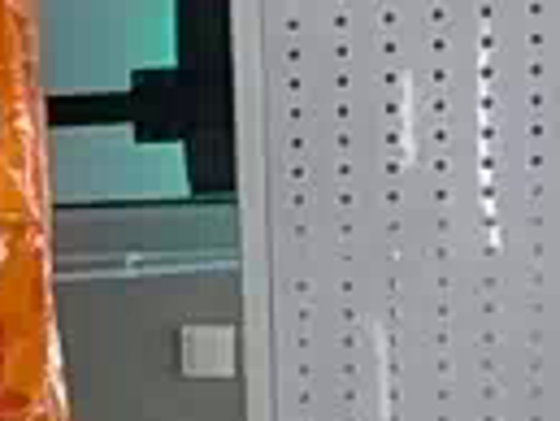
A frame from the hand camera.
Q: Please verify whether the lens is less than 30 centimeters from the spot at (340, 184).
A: nope
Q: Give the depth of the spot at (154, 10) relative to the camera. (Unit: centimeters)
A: 218.5 centimeters
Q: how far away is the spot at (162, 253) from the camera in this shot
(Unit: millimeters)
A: 2201 millimeters
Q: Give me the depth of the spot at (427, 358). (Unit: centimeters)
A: 54.7 centimeters
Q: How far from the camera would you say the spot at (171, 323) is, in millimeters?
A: 2232 millimeters
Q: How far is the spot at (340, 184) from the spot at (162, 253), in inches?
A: 67.1 inches
